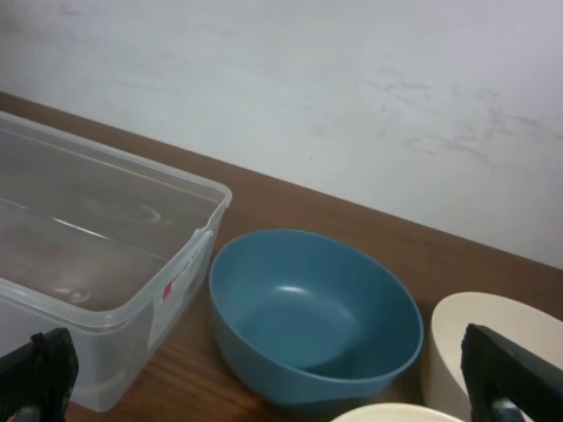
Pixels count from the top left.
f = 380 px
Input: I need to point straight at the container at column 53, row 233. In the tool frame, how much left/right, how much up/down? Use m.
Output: left: 0.21m, then down: 0.11m
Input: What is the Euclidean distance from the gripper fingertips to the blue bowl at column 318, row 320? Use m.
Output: ~0.28m
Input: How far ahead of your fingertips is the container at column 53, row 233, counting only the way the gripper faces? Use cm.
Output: ~27cm
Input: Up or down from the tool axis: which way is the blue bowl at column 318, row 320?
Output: down
